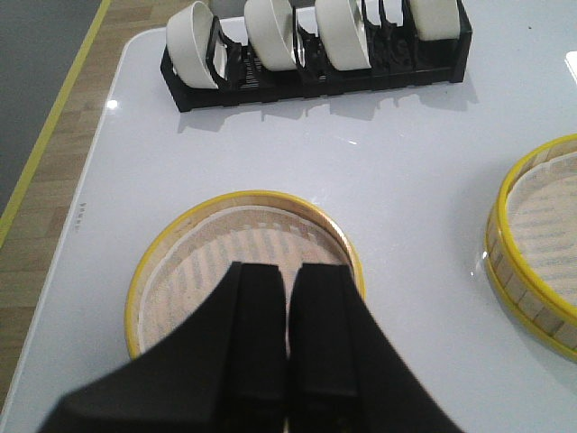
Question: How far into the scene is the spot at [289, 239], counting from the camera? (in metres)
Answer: About 0.464 metres

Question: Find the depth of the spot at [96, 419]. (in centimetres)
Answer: About 5.9 centimetres

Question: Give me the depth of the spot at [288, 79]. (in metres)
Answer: About 0.615 metres

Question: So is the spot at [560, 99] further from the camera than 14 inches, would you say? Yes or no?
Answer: Yes

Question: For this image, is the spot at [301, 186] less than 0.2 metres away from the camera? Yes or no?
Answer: No

